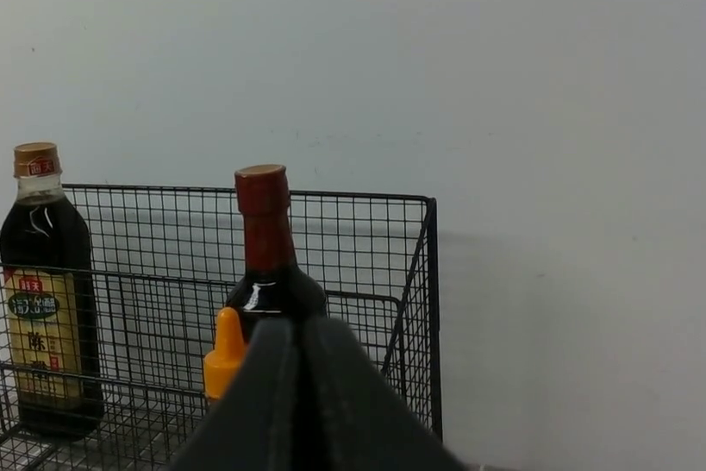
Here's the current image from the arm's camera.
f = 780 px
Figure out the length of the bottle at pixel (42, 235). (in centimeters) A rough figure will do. Approx. 26 centimeters
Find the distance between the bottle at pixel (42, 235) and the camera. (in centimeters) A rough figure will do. Approx. 62 centimeters
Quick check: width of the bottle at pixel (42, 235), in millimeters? Approx. 67 millimeters
